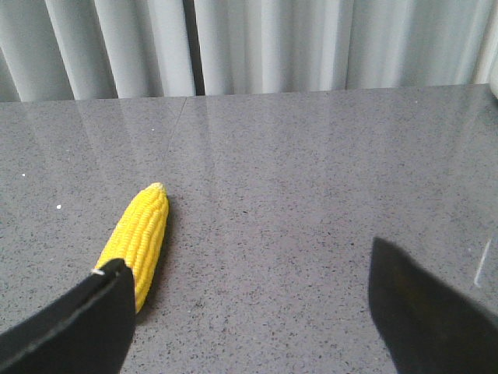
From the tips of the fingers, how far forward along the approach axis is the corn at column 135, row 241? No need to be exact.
About 21 cm.

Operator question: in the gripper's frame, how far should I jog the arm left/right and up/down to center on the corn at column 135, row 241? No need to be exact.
11 cm left; 11 cm down.

